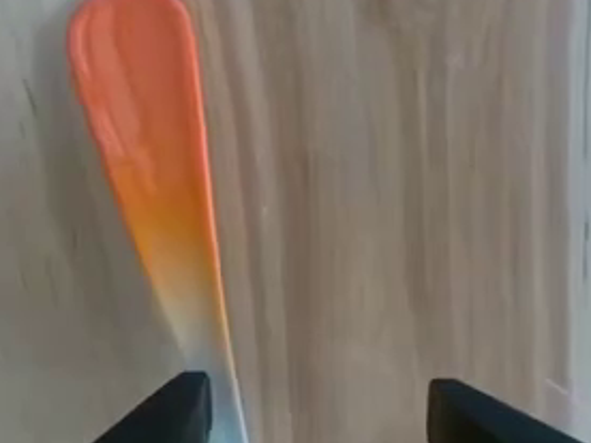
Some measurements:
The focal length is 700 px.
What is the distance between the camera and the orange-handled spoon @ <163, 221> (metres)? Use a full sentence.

The distance from the camera to the orange-handled spoon @ <163, 221> is 0.106 metres.

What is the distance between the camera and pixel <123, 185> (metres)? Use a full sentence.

The distance from the camera to pixel <123, 185> is 0.103 metres.

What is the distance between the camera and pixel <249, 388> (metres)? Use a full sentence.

The distance from the camera to pixel <249, 388> is 0.117 metres.

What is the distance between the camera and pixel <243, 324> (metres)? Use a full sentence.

The distance from the camera to pixel <243, 324> is 0.113 metres.

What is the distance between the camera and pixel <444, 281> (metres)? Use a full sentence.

The distance from the camera to pixel <444, 281> is 0.117 metres.

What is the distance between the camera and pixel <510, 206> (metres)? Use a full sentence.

The distance from the camera to pixel <510, 206> is 0.116 metres.

